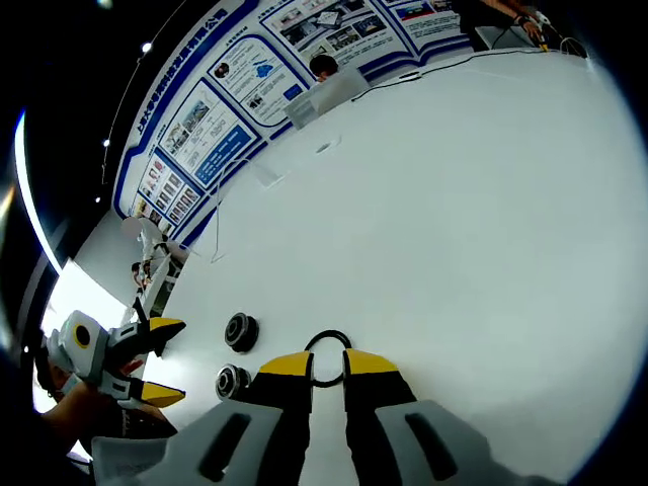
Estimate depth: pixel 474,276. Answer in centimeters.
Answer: Maybe 11.6 centimeters.
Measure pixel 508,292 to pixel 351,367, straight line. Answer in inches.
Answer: Roughly 4.1 inches.
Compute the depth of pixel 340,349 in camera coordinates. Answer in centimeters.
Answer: Looks like 14.4 centimeters.
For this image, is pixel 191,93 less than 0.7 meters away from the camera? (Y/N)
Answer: N
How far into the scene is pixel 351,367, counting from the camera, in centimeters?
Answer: 9.5 centimeters from the camera.
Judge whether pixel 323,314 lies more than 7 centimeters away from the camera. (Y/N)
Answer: Y
